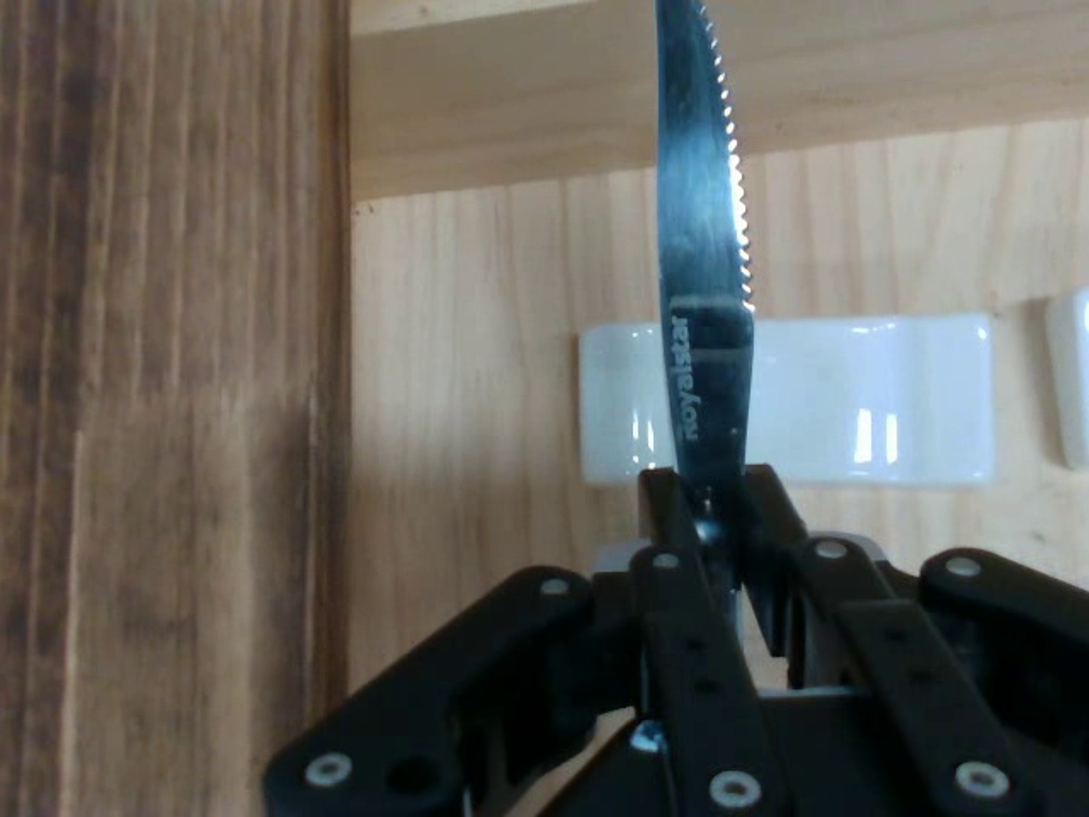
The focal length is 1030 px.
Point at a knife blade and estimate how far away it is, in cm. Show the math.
Position in the image: (705, 285)
Edges: (659, 249), (747, 246)
Span in pixels = √((747 − 659)² + (249 − 246)²) = 88 px
True span ≈ 1.5 cm
Distance from the camera = focal length × true span / span in pixels = 1030 × 1.5 / 88 = 17.6 cm
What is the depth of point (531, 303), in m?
0.299
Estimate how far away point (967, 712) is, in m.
0.102
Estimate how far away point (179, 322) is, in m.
0.199
